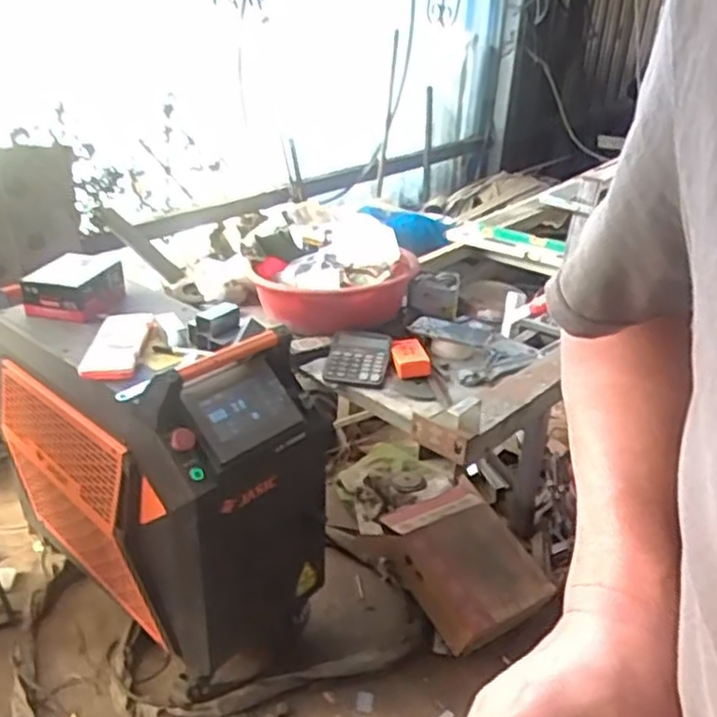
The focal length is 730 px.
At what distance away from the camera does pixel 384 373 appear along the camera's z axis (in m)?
1.389

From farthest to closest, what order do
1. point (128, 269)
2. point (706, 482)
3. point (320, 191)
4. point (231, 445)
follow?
point (320, 191) > point (128, 269) > point (231, 445) > point (706, 482)

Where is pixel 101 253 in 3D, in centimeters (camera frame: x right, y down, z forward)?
(-78.2, -32.1, 222.1)

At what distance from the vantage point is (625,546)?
34.2cm

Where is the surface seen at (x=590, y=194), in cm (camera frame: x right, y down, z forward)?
(50.1, -35.5, 157.7)

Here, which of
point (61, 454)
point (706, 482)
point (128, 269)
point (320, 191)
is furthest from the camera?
point (320, 191)

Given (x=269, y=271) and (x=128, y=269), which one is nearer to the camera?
(x=269, y=271)

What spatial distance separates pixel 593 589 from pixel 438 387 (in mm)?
1008

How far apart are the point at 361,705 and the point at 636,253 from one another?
1.376m

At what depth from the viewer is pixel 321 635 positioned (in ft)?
5.159

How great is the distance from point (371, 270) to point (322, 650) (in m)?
0.801

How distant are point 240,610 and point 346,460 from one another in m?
0.687

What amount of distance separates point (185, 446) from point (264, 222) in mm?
1481

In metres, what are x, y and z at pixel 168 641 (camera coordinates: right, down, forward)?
(-0.373, 0.557, 1.434)

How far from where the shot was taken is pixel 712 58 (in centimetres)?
23.1

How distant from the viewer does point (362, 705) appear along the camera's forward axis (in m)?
1.468

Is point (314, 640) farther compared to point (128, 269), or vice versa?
point (128, 269)

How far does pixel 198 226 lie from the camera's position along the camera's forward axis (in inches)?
101.56

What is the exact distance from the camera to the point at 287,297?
1460 mm

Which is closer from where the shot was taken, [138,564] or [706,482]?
[706,482]

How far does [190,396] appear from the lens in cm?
125.2

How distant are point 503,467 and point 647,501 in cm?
173.3

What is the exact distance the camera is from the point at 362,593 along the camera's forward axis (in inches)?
67.81
